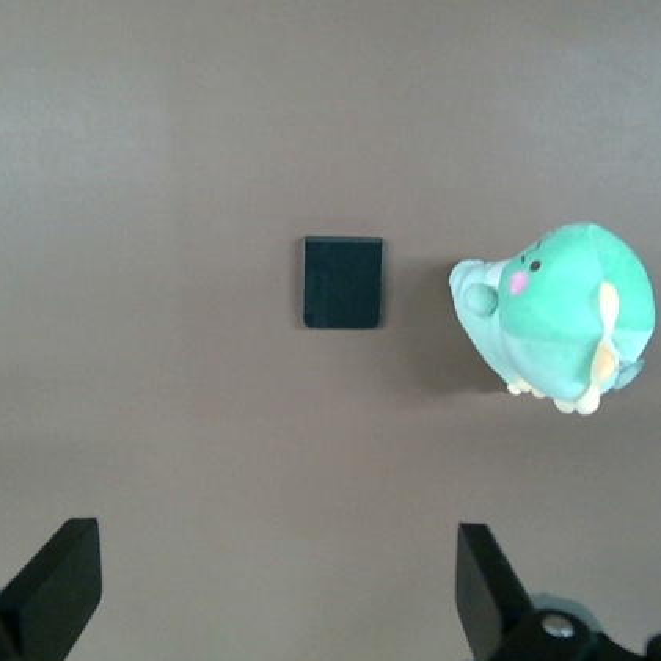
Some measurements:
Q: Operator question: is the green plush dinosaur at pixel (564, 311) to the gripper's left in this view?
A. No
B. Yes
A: A
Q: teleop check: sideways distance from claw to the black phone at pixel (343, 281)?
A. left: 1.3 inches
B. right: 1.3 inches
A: B
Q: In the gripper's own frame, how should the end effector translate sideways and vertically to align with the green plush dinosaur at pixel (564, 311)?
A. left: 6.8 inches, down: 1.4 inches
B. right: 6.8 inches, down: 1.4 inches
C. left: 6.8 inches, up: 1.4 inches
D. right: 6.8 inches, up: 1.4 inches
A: D
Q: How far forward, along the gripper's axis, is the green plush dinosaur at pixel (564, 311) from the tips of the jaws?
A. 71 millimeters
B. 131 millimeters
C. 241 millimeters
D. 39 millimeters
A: C
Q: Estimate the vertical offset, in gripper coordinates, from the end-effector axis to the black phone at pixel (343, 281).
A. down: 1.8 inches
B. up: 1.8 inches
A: B
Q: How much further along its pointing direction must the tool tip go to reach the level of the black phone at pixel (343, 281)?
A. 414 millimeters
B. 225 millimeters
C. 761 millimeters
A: A
